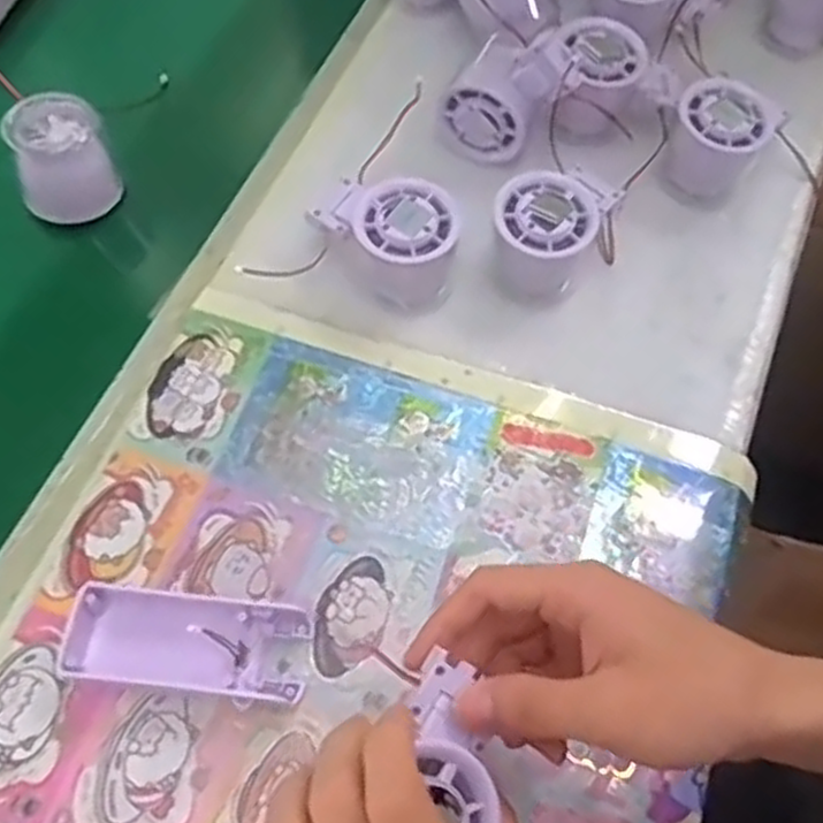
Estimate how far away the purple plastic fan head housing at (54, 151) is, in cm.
52.8
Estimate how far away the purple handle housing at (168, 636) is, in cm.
40.4
